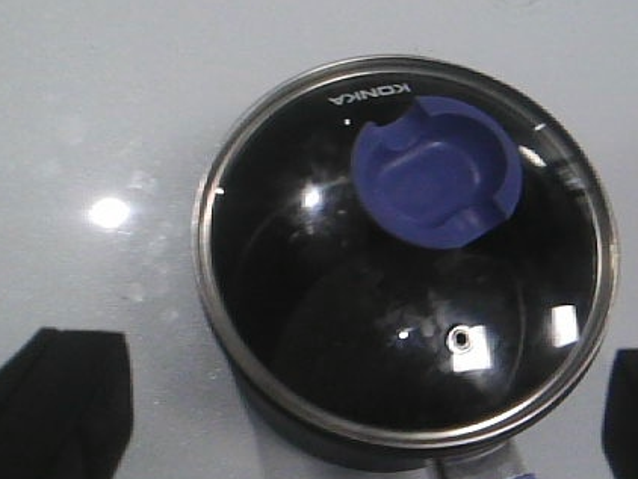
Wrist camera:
> Determine whether the point at (68, 105) or the point at (581, 434) is closer to the camera.
The point at (581, 434) is in front.
> Camera-to-point at (569, 437) range? I need it in centimetres.
About 35.8 cm from the camera.
> Estimate the distance between the camera and the point at (407, 423). I need it in centimetres.
Close to 26.7 cm.
> Need depth of the point at (555, 156) from the camera. I need it in centimetres.
The camera is 32.0 cm from the point at (555, 156).
> Estimate the distance between the camera and the point at (219, 30). I need it in centimetres.
Approximately 45.5 cm.
